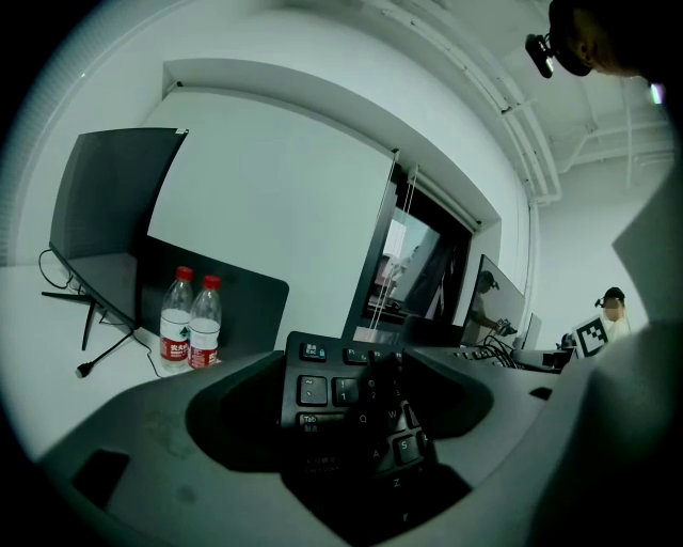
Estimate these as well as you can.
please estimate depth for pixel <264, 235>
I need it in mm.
About 508 millimeters.
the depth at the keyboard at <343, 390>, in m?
About 0.082 meters.
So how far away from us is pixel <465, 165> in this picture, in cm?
About 64.6 centimeters.
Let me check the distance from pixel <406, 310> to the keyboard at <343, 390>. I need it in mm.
About 1093 millimeters.
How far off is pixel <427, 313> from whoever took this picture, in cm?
About 113.3 centimeters.
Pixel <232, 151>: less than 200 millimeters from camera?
No.
